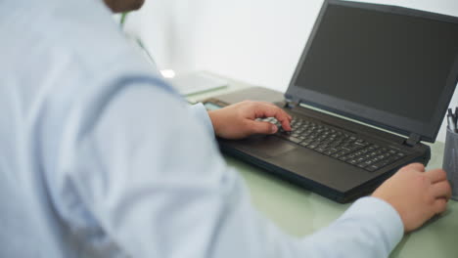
how far apart the laptop keyboard at pixel 338,144 and the touchpad at pixel 266,146
Use a full sentence.
The direct distance between the laptop keyboard at pixel 338,144 and the touchpad at pixel 266,146 works out to 0.13m.
How long is the touchpad at pixel 266,146? Use a full sentence.
The estimate for the length of the touchpad at pixel 266,146 is 0.10m.
